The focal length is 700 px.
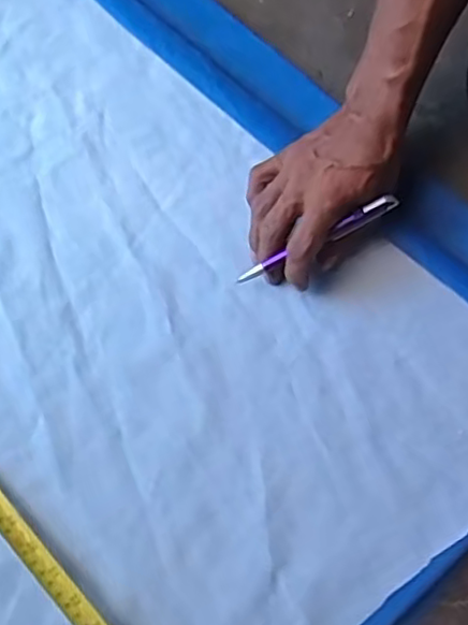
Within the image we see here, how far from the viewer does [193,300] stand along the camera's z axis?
58.1 centimetres

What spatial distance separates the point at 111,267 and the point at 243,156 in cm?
14.9

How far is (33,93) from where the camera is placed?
0.613 m

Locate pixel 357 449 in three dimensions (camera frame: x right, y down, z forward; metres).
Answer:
(0.099, 0.109, 0.554)

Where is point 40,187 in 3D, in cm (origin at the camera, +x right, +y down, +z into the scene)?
(-16.3, -10.6, 59.7)

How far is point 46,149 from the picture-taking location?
605 mm

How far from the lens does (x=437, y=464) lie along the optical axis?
545 mm

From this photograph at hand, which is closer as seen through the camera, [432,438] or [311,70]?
[432,438]

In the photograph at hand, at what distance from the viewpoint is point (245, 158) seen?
0.606 meters

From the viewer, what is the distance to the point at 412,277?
57.8cm

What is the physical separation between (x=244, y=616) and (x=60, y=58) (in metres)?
0.491

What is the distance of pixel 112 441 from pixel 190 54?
342mm

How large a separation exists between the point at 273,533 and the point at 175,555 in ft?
0.246

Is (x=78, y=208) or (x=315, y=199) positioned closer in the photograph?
(x=315, y=199)

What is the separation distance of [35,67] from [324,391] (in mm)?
381

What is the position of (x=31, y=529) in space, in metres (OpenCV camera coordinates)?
(-0.149, 0.161, 0.541)

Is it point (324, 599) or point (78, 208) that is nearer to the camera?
point (324, 599)

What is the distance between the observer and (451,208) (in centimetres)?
58.4

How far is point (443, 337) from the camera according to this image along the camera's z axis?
57.2 centimetres

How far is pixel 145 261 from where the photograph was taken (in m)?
0.588

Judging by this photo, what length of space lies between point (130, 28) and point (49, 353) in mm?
298
